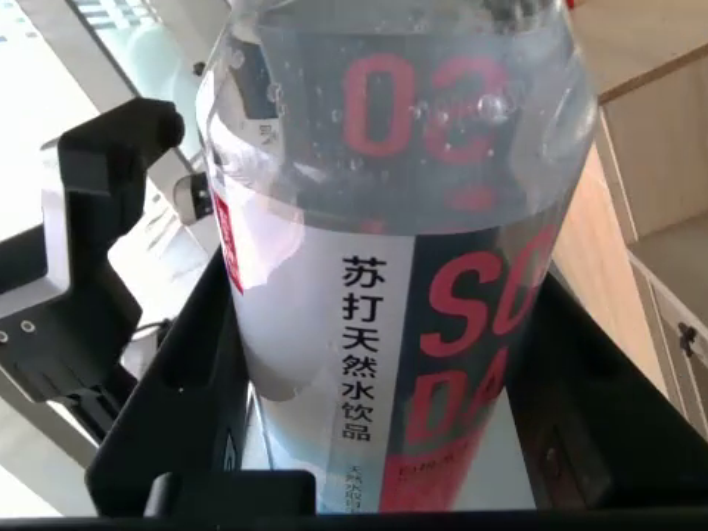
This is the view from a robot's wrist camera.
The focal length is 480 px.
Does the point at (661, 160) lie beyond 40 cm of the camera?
Yes
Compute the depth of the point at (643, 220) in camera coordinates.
Its depth is about 79.1 cm.
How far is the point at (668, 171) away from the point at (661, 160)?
Just about 2.4 cm.
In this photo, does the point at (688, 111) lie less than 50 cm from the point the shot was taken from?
No
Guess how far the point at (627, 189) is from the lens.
Close to 76.7 cm.
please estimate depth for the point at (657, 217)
Depth: 78.6 cm.
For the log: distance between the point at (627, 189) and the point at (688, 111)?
I'd say 12.8 cm.
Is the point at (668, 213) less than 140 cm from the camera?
Yes
